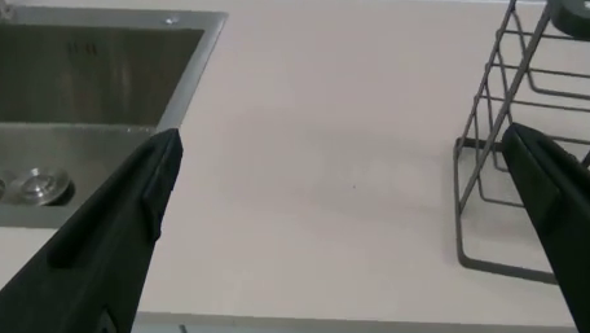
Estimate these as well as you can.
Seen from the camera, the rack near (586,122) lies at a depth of 44.1 cm.
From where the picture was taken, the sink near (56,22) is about 61.3 cm away.
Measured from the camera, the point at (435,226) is 34.4 cm away.
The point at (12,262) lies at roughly 32.6 cm from the camera.
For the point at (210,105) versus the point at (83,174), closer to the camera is the point at (210,105).
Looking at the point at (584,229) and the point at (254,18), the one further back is the point at (254,18).
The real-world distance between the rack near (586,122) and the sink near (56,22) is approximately 69.9 cm.
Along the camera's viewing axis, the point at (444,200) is 36.3 cm out.
